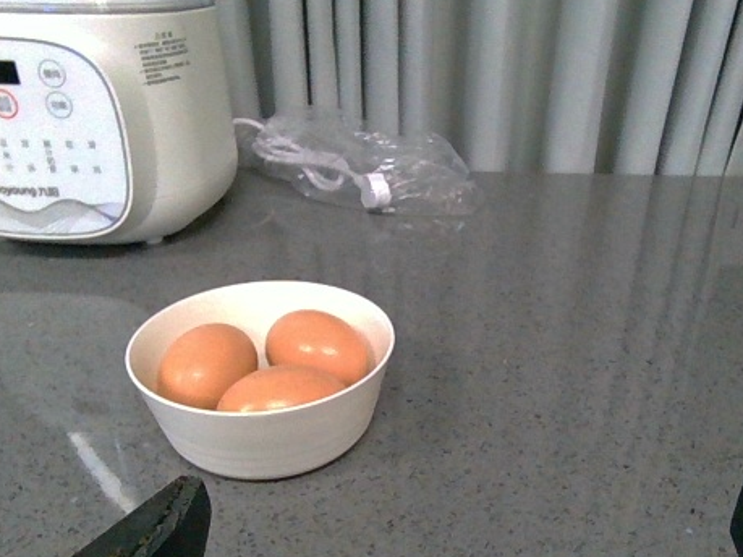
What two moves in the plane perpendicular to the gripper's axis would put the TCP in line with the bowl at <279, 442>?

Shift 6cm left and 9cm down.

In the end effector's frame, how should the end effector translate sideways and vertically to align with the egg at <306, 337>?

It's 6cm left and 8cm down.

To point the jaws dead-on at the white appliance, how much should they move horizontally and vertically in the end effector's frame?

Translate 23cm left and 2cm up.

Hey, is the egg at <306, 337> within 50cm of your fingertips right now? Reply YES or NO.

YES

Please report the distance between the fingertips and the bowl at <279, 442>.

Something like 17cm.

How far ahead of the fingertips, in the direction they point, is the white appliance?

36cm along the approach axis.

